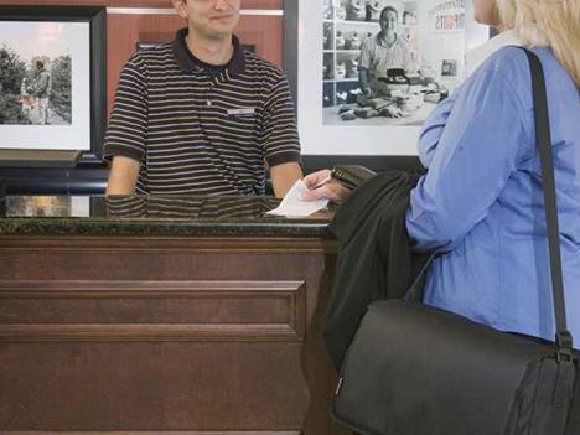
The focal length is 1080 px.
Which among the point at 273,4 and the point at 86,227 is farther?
the point at 273,4

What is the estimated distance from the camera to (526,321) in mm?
1753

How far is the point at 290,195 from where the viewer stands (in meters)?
2.28

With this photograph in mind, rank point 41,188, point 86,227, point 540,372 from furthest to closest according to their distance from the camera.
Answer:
point 41,188 > point 86,227 > point 540,372

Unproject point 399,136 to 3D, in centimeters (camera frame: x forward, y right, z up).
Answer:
(528, 54, 40)

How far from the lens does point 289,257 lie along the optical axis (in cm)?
219

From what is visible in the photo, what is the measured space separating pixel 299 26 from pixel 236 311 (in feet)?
10.4

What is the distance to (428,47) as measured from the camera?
522 centimetres

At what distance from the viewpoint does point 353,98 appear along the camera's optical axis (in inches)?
206

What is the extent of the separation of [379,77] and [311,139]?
0.45 meters

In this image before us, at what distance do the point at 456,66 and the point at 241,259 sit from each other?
10.8 feet

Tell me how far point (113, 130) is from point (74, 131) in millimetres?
2223

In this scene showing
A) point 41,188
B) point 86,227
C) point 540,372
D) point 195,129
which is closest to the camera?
point 540,372

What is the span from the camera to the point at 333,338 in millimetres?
1948

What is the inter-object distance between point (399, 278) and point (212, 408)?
1.92 feet

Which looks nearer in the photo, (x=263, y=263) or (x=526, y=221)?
(x=526, y=221)

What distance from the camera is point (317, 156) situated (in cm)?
527

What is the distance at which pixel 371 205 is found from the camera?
6.34ft

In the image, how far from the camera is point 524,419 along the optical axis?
165 cm

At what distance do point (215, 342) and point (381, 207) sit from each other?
0.53 metres

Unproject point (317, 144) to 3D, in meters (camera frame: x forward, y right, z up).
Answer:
(5.25, 0.14, 0.36)

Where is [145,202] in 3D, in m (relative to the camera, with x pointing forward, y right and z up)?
(2.42, -0.32, 0.03)

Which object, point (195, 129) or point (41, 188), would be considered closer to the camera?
point (195, 129)
